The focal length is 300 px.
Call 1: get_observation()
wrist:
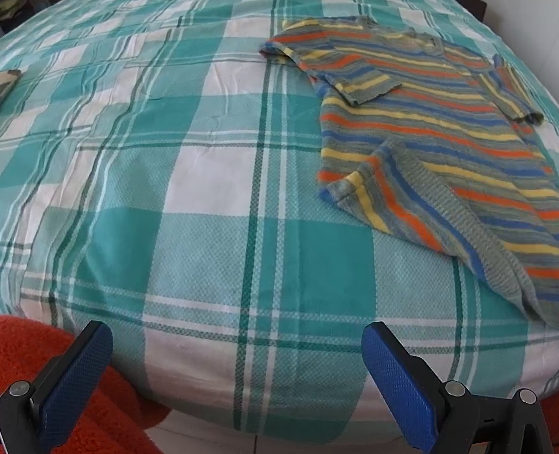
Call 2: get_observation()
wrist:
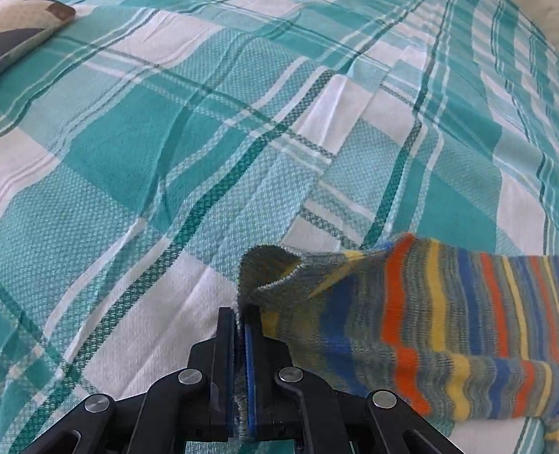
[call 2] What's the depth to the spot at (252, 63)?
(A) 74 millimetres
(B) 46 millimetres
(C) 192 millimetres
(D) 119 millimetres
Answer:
C
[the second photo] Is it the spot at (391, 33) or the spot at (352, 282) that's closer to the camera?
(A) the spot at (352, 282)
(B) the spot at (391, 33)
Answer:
A
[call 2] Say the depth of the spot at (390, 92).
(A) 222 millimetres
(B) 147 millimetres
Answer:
A
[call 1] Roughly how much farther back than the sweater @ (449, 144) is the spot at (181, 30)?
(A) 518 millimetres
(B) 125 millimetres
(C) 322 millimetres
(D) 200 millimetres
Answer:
B
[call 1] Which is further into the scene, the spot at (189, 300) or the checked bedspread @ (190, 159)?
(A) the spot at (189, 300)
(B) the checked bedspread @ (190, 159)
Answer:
B
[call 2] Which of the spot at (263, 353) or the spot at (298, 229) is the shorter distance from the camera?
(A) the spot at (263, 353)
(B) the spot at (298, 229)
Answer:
A
